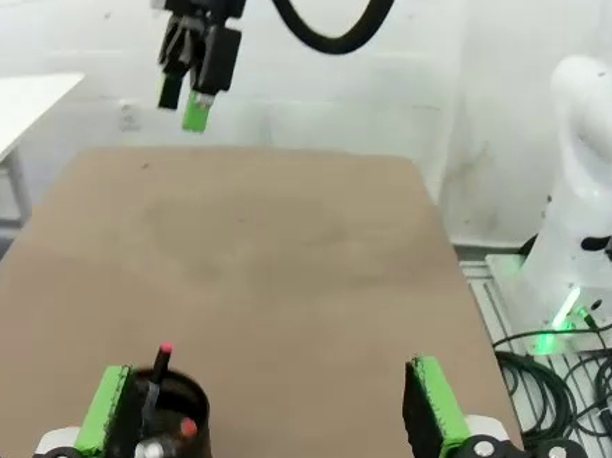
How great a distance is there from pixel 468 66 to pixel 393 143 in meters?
0.396

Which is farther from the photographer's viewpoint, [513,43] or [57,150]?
[57,150]

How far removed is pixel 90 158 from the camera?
2.668 feet

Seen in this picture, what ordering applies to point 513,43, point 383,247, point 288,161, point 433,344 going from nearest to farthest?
point 433,344 → point 383,247 → point 288,161 → point 513,43

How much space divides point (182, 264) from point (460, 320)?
0.332m

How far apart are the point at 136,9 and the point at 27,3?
419 mm

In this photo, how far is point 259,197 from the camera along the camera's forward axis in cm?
73.2

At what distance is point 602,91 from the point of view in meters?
0.545

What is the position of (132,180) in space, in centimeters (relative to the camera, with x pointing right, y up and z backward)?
(-27.1, 7.6, -75.8)

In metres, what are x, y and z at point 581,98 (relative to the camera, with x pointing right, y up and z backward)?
(0.369, 0.171, -0.589)

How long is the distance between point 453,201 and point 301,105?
0.690m

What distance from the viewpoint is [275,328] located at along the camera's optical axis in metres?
0.522

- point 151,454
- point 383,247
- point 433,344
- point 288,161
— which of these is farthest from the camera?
point 288,161

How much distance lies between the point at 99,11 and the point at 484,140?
143.2 centimetres

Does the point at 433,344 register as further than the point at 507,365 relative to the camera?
No

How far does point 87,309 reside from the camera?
0.522 metres

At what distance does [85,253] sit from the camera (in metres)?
0.601

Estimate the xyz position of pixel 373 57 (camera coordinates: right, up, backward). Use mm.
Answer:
(238, 579, -1648)

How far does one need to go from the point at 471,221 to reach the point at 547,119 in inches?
19.77

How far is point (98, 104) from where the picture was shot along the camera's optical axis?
171.7cm

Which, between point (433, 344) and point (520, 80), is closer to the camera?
point (433, 344)

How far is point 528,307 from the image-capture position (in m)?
0.733

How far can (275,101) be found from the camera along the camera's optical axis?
5.698 feet
